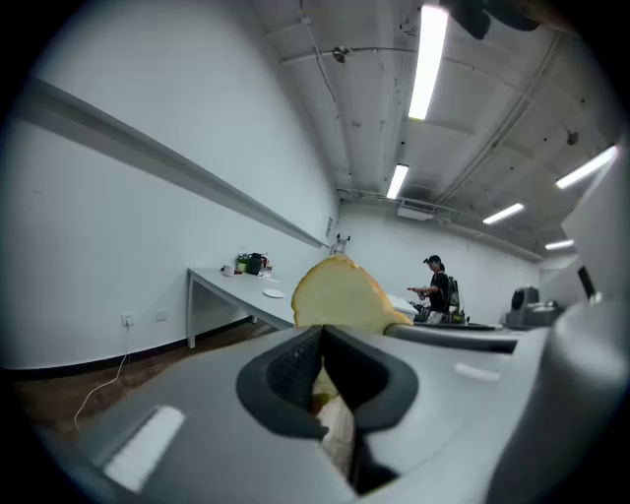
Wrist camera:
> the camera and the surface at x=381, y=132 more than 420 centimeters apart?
no
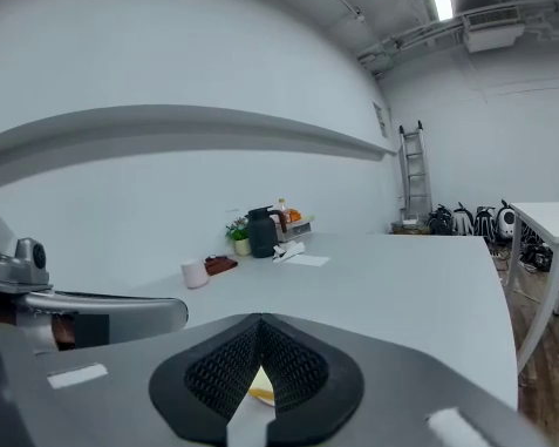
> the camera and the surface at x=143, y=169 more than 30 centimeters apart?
yes
